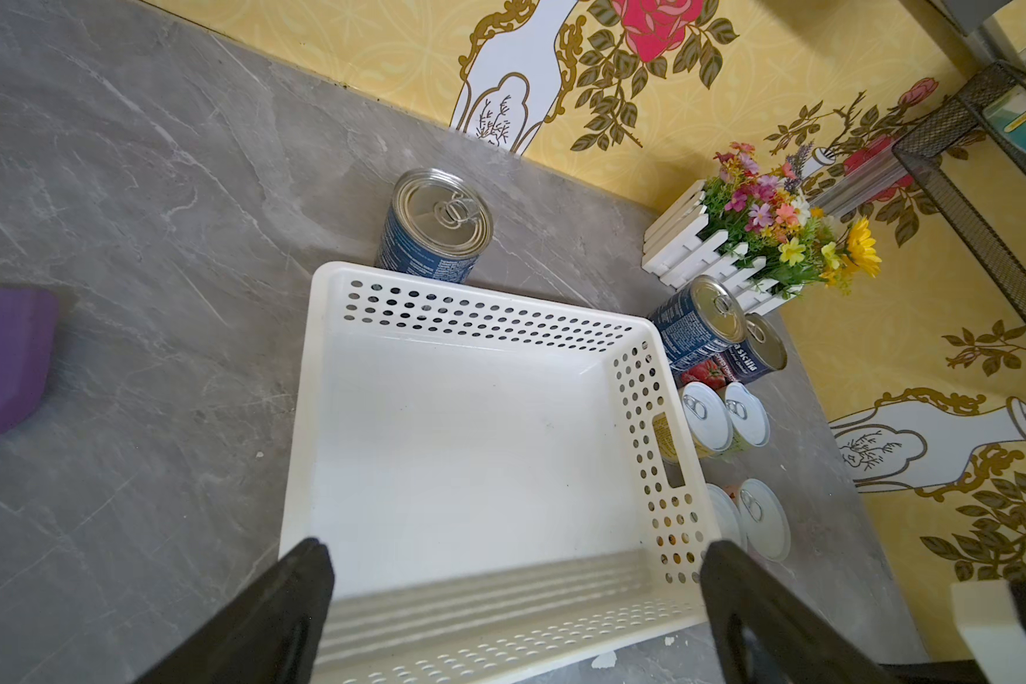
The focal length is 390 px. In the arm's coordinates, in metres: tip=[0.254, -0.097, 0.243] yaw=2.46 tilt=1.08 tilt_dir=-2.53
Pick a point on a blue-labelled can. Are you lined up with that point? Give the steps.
Blue-labelled can: at (439, 217)
Spot straight below the gripper: (356, 580)
Offset right in the image ≈ 0.002 m
Offset up in the image ≈ 0.236 m
Image right, in the arm's axes = (cos(yaw), sin(yaw)) = (cos(2.46), sin(2.46)) = (-0.777, 0.630)
Image up, in the arm's axes = (-sin(yaw), cos(yaw)) = (-0.630, -0.777)
Move = offset right × image right + offset up × image up = 0.002 × (-0.777, 0.630) + 0.236 × (-0.630, -0.777) = (-0.150, -0.182) m
Goal = tip + move = (0.254, -0.097) + (-0.150, -0.182) = (0.104, -0.279) m
Length of the move = √((-0.150)² + (-0.182)²) = 0.236 m
Lined up (within 0.02 m)? 0.236 ≥ 0.02, so no
